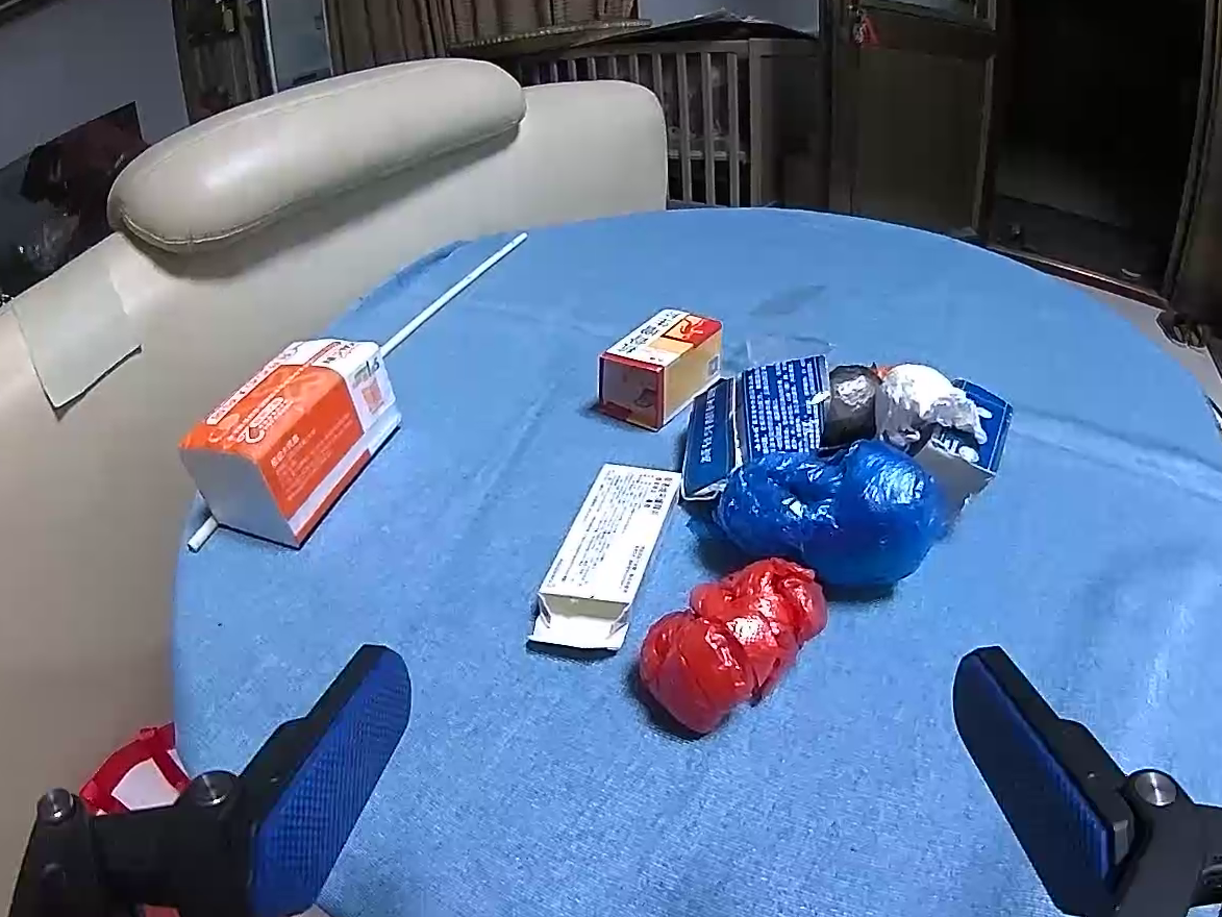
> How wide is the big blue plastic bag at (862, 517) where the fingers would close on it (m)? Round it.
About 0.06 metres across.
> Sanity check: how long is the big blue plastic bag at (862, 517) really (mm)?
104 millimetres end to end.
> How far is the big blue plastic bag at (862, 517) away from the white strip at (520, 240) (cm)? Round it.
Roughly 64 centimetres in a straight line.
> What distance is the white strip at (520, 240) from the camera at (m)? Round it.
About 0.76 metres from the camera.
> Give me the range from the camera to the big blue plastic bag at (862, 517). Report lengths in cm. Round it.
27 centimetres, roughly.
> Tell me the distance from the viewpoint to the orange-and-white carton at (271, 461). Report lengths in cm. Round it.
Around 31 centimetres.
